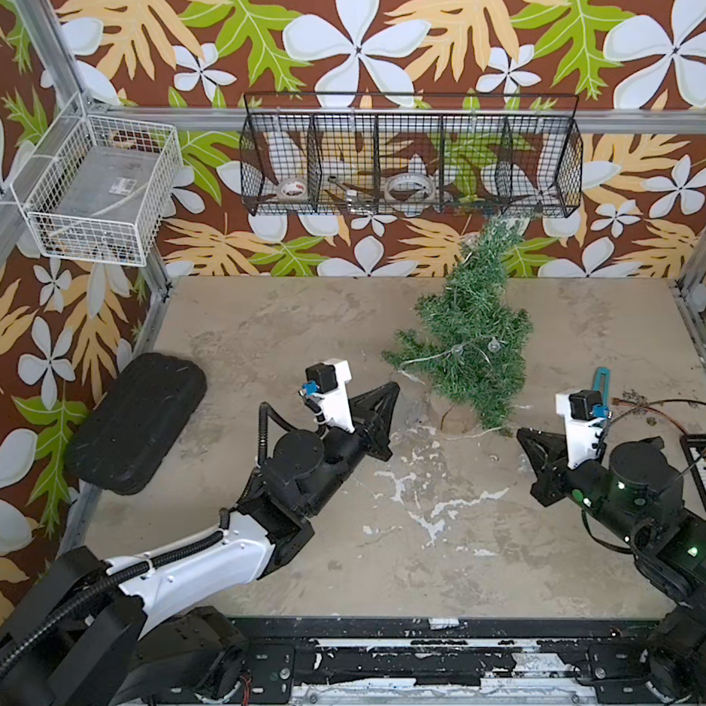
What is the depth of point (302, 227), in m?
1.16
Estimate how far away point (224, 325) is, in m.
1.16
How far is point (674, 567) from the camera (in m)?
0.56
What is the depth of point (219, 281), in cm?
125.6
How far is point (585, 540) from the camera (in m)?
0.88
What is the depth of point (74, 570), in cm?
44.9
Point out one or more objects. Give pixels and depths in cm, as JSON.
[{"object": "small green christmas tree", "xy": [471, 342], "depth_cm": 78.6}, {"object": "black base rail", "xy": [567, 659], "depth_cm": 77.4}, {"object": "white square wire basket", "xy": [101, 187], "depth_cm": 87.5}, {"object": "black oval case", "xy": [126, 437], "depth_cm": 91.1}]
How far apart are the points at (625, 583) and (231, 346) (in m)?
0.82
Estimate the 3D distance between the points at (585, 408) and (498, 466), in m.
0.34
